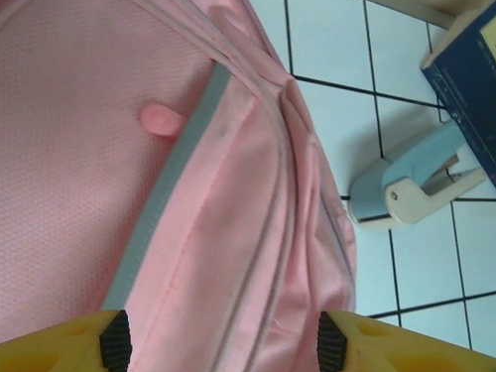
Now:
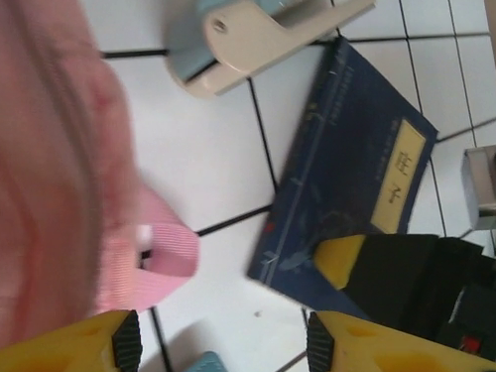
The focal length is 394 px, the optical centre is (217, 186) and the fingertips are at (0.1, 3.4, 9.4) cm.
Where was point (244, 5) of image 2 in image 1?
[407, 182]
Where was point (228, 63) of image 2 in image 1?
[397, 218]
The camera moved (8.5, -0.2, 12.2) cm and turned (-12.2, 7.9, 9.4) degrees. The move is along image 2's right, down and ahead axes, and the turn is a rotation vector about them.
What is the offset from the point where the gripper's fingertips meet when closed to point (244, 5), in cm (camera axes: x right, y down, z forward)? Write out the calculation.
Match in image 1: (407, 182)
Lens distortion: small
Without the rotation = (407, 182) rotated by (12.2, -7.9, -9.4) degrees = (339, 73)
Shift in x = 339 - 244 = 95 px
Pixels from centre = 339 - 217 = 122 px
Depth = (focal length * move right - pixels from centre * move ahead) / shift = (394 * 8.5 - 122 * 12.2) / 95 = (3349 - 1488.4) / 95 = 1860.6 / 95 = 19.6 cm
Right of the camera = (x - centre x) * depth / focal length = (244 - 217) * 19.6 / 394 = 1.3 cm
Down from the camera = (y - centre y) * depth / focal length = (5 - 186) * 19.6 / 394 = -9.0 cm
Offset = (right, down, depth) - fingertips = (1.3, -9.0, 19.6) - (0.1, 3.4, 9.4) = (1.2, -12.4, 10.2) cm
Between the fingers? no
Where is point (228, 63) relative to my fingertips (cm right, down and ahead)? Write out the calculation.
Match in image 1: (397, 218)
Lens distortion: small
Without the rotation = (397, 218) rotated by (12.2, -7.9, -9.4) degrees = (333, 110)
Shift in x = 333 - 228 = 105 px
Pixels from centre = 333 - 217 = 116 px
Depth = (focal length * move right - pixels from centre * move ahead) / shift = (394 * 8.5 - 116 * 12.2) / 105 = (3349 - 1415.2) / 105 = 1933.8 / 105 = 18.4 cm
Right of the camera = (x - centre x) * depth / focal length = (228 - 217) * 18.4 / 394 = 0.5 cm
Down from the camera = (y - centre y) * depth / focal length = (63 - 186) * 18.4 / 394 = -5.7 cm
Offset = (right, down, depth) - fingertips = (0.5, -5.7, 18.4) - (0.1, 3.4, 9.4) = (0.4, -9.1, 9.0) cm
Between the fingers? no
